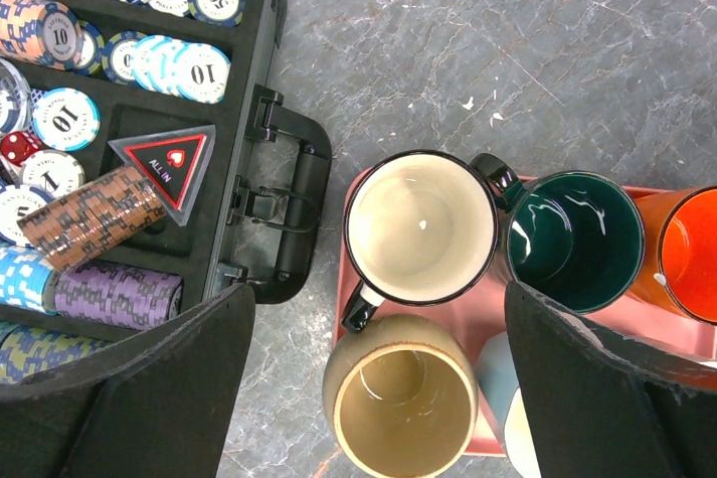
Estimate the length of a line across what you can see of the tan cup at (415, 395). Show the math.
Physical size ≈ 9.3 cm
Edges: (323, 395), (477, 395)
Size in pixels = 477 − 323 = 154 px
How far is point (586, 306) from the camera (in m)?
0.268
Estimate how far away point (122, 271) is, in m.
0.277
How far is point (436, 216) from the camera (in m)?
0.337
